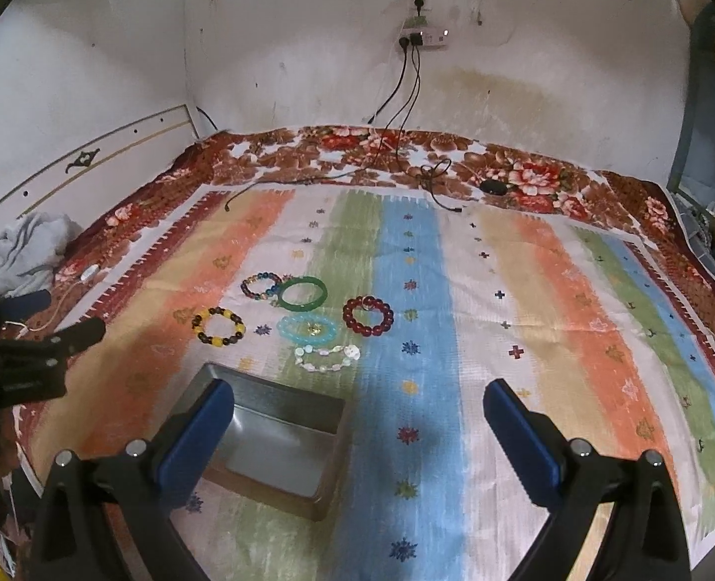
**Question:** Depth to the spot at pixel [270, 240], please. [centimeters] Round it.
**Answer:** 55 cm

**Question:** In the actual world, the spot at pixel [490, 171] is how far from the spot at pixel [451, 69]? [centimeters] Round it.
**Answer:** 40 cm

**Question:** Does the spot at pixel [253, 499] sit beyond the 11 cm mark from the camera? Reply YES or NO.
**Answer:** YES

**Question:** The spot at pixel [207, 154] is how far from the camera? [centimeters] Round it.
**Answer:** 94 cm

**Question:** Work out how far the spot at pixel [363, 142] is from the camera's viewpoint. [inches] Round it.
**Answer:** 39 in

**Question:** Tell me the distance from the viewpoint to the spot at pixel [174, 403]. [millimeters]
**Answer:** 280 mm

